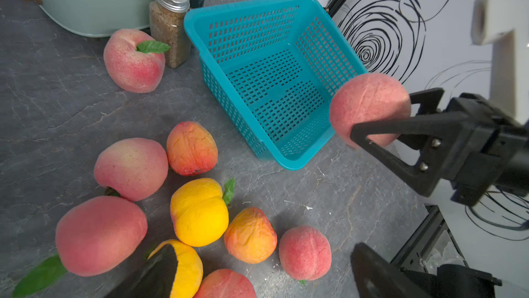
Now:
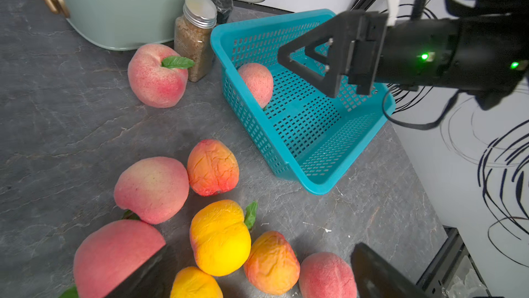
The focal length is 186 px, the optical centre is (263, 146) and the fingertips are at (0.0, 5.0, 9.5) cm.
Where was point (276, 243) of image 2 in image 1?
[253, 216]
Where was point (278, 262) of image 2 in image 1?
[254, 232]
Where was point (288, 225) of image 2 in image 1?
[269, 203]
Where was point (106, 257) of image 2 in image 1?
[86, 228]
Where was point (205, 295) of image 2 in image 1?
[182, 261]
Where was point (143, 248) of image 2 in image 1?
[122, 220]
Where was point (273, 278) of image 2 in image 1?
[250, 247]
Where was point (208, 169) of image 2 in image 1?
[185, 148]
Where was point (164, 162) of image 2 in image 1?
[142, 142]
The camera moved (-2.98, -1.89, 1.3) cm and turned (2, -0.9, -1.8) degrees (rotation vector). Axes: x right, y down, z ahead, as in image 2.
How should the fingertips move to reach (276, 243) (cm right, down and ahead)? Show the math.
Same point in image 1: (253, 216)
Lens distortion: small
Without the rotation = (253, 216) rotated by (-2, 0.9, 1.8) degrees = (253, 223)
Disparity in x = 253 - 276 = -23 px
Pixels from centre = 253 - 263 = -10 px
Depth = (focal length * move right - pixels from centre * move ahead) / disparity = (186 * (-2.98) - (-10) * 1.3) / (-23) = (-554.28 - (-13)) / (-23) = -541.28 / (-23) = 23.5 cm
Right of the camera ≈ 1.7 cm
Down from the camera ≈ 11.5 cm
Offset = (right, down, depth) - fingertips = (1.7, 11.5, 23.5) - (0.0, 5.0, 9.5) = (1.7, 6.5, 14.0) cm
Between the fingers? no
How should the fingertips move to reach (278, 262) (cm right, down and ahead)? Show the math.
Same point in image 1: (254, 232)
Lens distortion: small
Without the rotation = (254, 232) rotated by (-2, 0.9, 1.8) degrees = (254, 240)
Disparity in x = 254 - 278 = -24 px
Pixels from centre = 254 - 263 = -9 px
Depth = (focal length * move right - pixels from centre * move ahead) / disparity = (186 * (-2.98) - (-9) * 1.3) / (-24) = (-554.28 - (-11.7)) / (-24) = -542.58 / (-24) = 22.6 cm
Right of the camera ≈ 1.9 cm
Down from the camera ≈ 13.2 cm
Offset = (right, down, depth) - fingertips = (1.9, 13.2, 22.6) - (0.0, 5.0, 9.5) = (1.9, 8.2, 13.1) cm
Between the fingers? no
